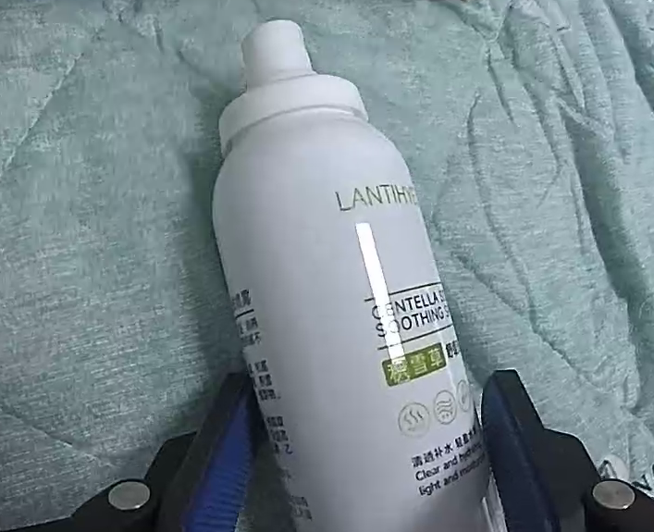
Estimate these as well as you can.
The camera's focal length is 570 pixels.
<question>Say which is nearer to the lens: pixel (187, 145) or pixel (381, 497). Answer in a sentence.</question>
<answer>That's pixel (381, 497).</answer>
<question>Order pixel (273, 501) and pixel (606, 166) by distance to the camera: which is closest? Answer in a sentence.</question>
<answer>Pixel (273, 501) is nearer the lens.</answer>
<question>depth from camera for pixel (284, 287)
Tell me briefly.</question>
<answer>Roughly 4.2 inches from the viewpoint.</answer>
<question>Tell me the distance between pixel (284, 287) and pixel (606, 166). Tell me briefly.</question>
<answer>About 6.8 inches.</answer>
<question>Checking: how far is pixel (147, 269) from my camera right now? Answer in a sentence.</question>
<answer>It's 5.1 inches away.</answer>
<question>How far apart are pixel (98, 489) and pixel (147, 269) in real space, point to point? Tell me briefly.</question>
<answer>2.0 inches or so.</answer>
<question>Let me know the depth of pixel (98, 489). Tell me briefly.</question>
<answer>About 4.4 inches from the camera.</answer>
